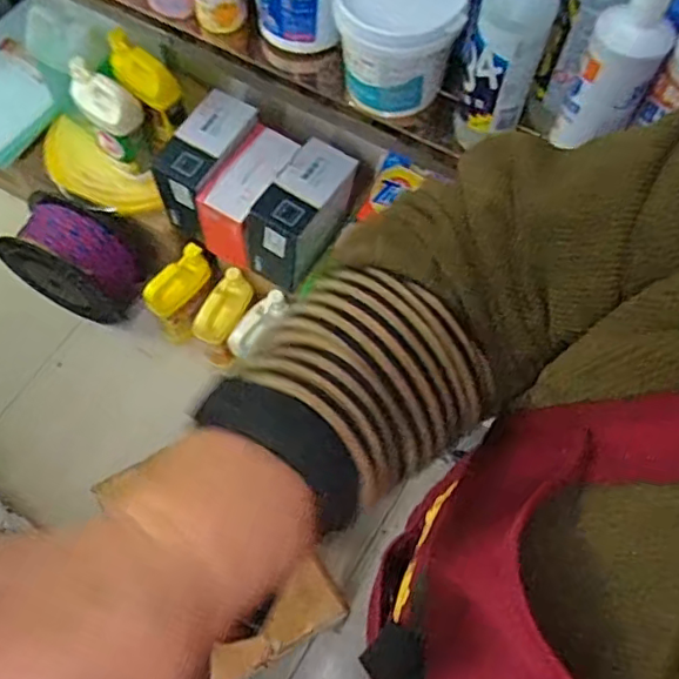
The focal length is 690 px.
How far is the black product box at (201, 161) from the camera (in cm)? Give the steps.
Edge pixels: (239, 99), (177, 231)
Physical size ≈ 26.9 cm
Apparent size = √((239 − 177)² + (231 − 99)²) = 146 px
Distance = focal length × physical size / apparent size = 690 × 26.9 / 146 = 127.1 cm
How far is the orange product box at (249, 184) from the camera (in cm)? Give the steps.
Edge pixels: (269, 128), (214, 256)
Physical size ≈ 25.3 cm
Apparent size = √((269 − 214)² + (256 − 128)²) = 139 px
Distance = focal length × physical size / apparent size = 690 × 25.3 / 139 = 125.6 cm
